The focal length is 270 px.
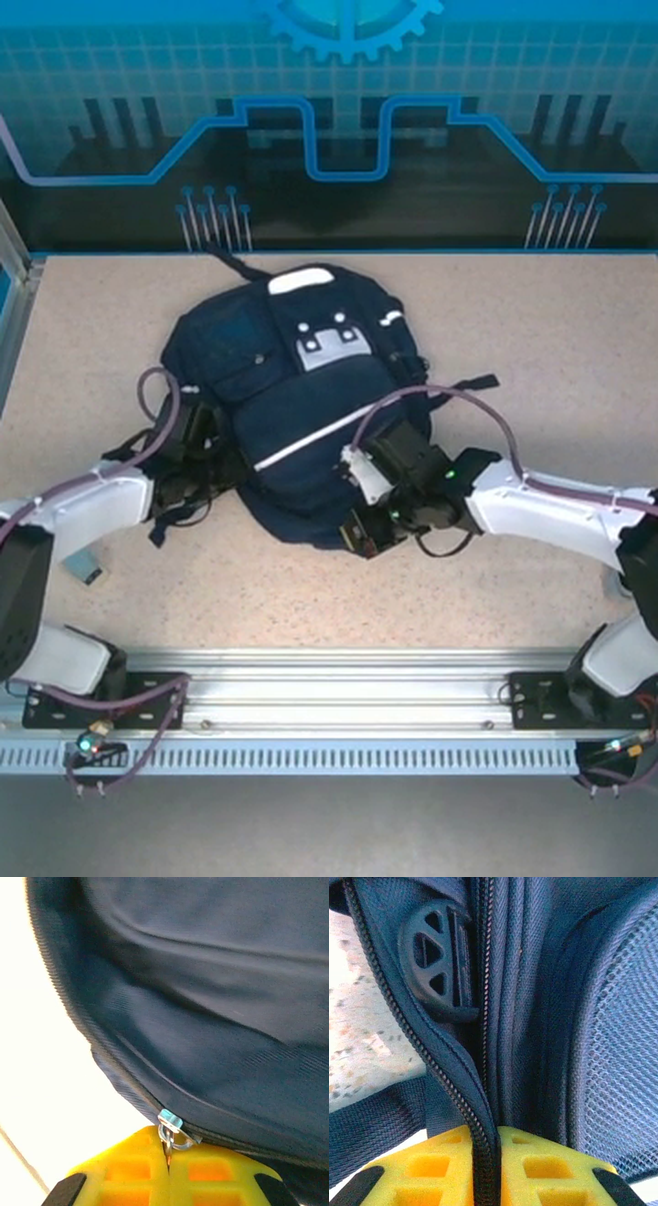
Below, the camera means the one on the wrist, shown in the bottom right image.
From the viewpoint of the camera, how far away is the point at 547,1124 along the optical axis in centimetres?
9.0

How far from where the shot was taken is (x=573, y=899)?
0.301 feet

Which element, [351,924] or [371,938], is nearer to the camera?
[371,938]

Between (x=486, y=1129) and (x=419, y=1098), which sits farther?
(x=419, y=1098)

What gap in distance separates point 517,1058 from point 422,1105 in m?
0.05

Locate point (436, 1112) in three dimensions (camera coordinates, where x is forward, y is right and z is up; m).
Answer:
(0.095, -0.020, -0.025)

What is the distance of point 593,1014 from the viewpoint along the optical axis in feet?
0.27

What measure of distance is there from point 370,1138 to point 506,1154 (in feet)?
0.19

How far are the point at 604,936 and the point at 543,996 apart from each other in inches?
1.01

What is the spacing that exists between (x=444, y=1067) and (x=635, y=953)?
0.222 feet

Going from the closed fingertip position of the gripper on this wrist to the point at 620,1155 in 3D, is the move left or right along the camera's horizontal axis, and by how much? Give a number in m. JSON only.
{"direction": "right", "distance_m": 0.046}

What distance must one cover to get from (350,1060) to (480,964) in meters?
0.06

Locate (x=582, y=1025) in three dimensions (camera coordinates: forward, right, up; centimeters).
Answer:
(8.2, 2.7, 0.5)

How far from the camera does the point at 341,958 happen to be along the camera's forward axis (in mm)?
94

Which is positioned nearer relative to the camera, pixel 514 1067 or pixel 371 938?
pixel 371 938

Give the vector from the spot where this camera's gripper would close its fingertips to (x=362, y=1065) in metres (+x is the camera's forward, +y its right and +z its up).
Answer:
(0.009, -0.049, 0.025)

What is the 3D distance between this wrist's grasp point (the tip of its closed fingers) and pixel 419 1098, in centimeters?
3.4

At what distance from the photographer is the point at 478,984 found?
0.09 m

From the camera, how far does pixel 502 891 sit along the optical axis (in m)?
0.08

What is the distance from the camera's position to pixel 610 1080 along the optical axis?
0.09 metres

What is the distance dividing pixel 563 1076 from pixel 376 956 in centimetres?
6.4

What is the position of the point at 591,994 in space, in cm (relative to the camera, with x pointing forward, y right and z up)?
(8.2, 3.0, 1.4)

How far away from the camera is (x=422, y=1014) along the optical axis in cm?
6.7

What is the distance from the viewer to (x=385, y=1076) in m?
0.11
